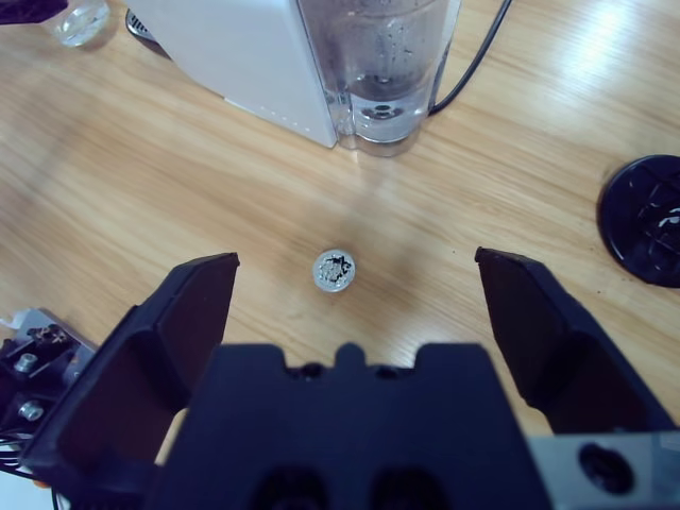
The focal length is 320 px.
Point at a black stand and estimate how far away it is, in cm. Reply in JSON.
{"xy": [644, 219], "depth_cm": 24.7}
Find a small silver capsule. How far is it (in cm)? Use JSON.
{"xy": [333, 271], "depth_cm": 25.6}
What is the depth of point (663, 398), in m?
0.24
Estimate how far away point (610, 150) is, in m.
0.27
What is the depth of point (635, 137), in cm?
26.6
